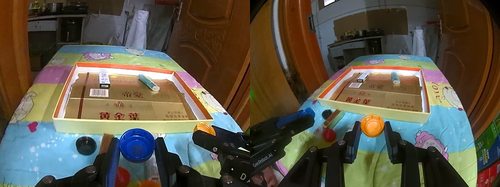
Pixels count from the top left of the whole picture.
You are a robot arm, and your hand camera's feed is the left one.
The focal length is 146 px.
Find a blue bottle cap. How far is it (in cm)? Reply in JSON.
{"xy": [137, 148], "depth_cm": 11.8}
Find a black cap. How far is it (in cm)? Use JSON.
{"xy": [85, 145], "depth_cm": 19.8}
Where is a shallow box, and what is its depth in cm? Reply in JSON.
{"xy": [130, 124], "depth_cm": 22.7}
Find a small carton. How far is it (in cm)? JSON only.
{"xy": [104, 80], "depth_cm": 34.0}
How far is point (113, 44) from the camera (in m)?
1.413
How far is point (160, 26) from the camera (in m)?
1.611
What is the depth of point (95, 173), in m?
0.075
